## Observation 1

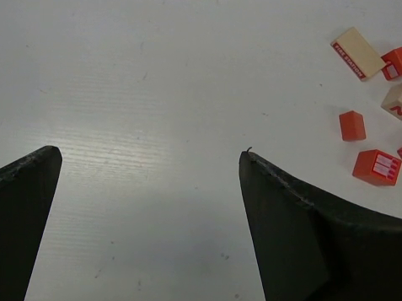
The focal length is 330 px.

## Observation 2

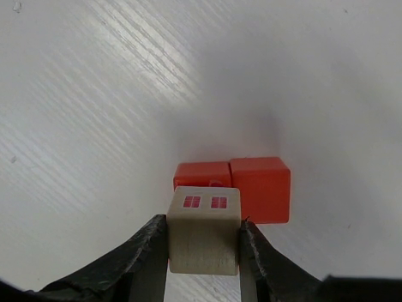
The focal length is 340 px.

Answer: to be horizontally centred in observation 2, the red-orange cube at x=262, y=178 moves left.
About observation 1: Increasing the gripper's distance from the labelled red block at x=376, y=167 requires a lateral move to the left.
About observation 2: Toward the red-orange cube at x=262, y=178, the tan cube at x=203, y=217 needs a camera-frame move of 2.9 centimetres to the right, 1.7 centimetres up and 3.6 centimetres forward.
